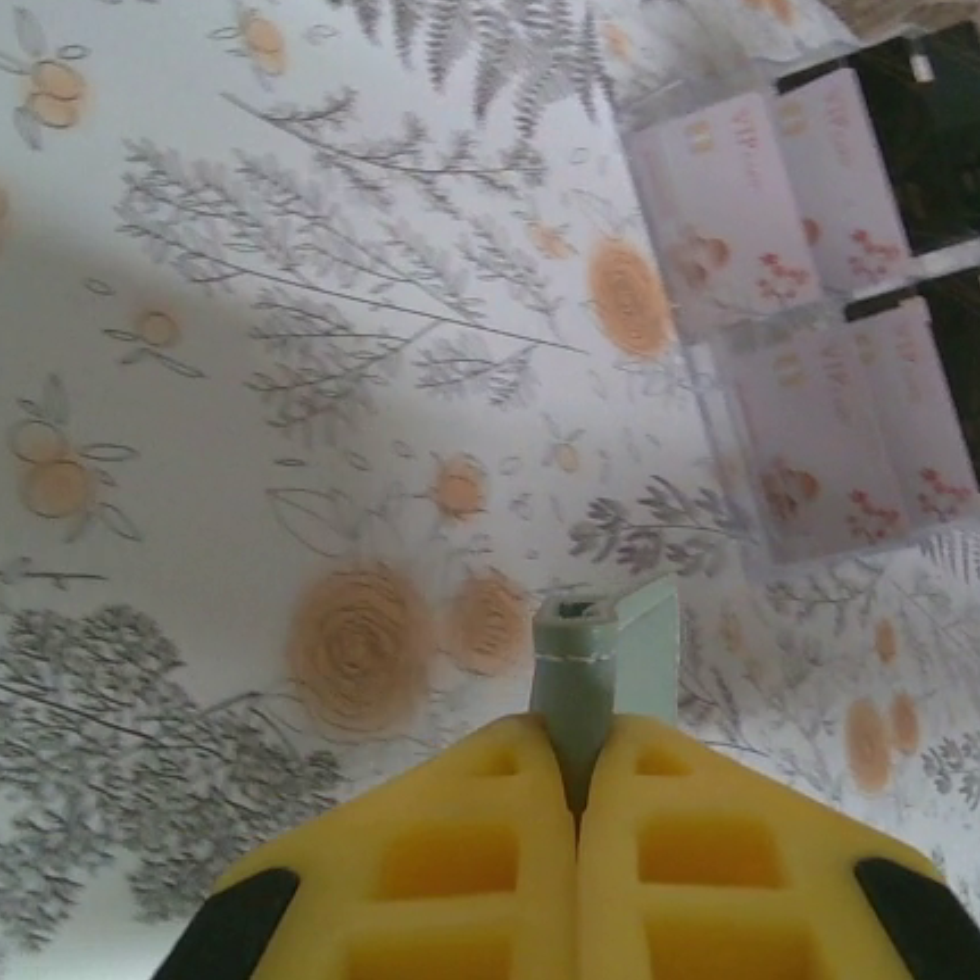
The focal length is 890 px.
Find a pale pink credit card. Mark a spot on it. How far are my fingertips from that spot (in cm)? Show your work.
Where the fingertips would meet: at (575, 764), depth ≈ 9.4 cm
Pale pink credit card: at (826, 130), depth ≈ 35.0 cm
Forward = object depth - fingertip depth = 35.0 - 9.4 = 25.6 cm
Right of the fingertips ≈ 10.5 cm
Down from the fingertips ≈ -15.7 cm
Distance = √(forward² + right² + down²) = √(25.6² + 10.5² + (-15.7)²) = 31.8 cm
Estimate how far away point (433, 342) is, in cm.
25.7
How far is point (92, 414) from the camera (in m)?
0.184
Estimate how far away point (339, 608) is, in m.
0.215
